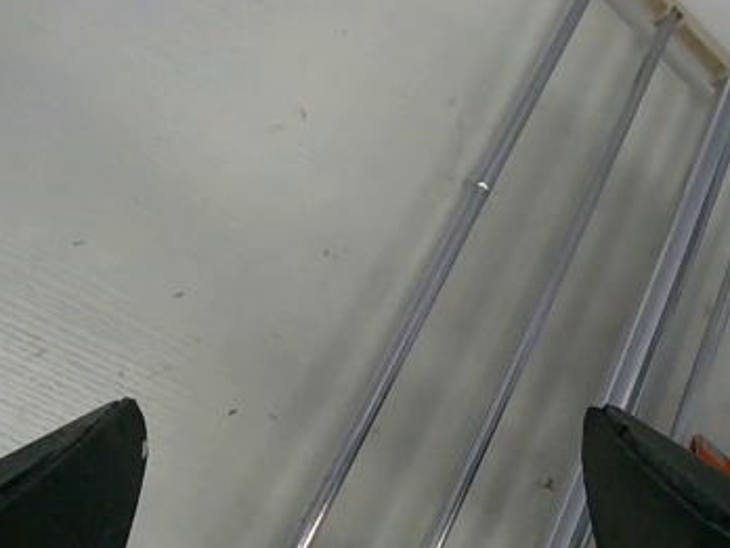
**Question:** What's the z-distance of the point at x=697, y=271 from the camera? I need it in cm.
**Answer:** About 51.5 centimetres.

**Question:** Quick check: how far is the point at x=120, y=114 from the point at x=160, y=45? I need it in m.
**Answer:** About 0.040 metres.

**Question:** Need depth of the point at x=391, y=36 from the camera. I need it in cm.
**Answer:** About 44.3 centimetres.

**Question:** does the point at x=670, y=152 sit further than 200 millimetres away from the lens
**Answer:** Yes.

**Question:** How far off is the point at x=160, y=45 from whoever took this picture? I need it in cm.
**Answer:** About 38.5 centimetres.

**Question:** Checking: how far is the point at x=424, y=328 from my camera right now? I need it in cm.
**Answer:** About 41.6 centimetres.

